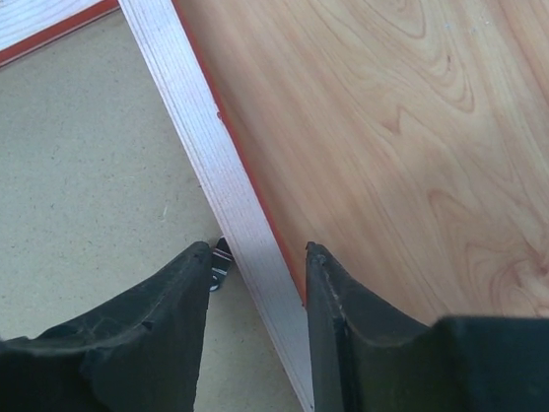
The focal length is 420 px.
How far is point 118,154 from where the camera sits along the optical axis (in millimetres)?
150

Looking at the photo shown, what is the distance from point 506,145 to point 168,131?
0.396 ft

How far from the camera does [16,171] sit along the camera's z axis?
15.1cm

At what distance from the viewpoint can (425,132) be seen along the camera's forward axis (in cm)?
15.2

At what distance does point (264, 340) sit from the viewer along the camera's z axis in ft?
0.521

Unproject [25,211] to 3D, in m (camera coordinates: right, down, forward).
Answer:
(-0.091, 0.002, 0.153)

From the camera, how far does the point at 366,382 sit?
0.160 ft

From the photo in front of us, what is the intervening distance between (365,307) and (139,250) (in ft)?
0.312

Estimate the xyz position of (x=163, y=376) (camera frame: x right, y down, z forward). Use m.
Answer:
(-0.023, 0.035, 0.086)

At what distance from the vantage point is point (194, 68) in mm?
134

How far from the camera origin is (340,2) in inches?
5.76

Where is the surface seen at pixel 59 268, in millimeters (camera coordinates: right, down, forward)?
(-80, 23, 156)

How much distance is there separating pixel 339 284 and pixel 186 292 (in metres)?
0.038

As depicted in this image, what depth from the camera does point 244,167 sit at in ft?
0.464

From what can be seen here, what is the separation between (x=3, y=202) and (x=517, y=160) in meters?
0.187

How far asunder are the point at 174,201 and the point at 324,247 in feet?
0.184

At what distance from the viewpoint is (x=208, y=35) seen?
0.150 metres

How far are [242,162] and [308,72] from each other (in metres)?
0.041
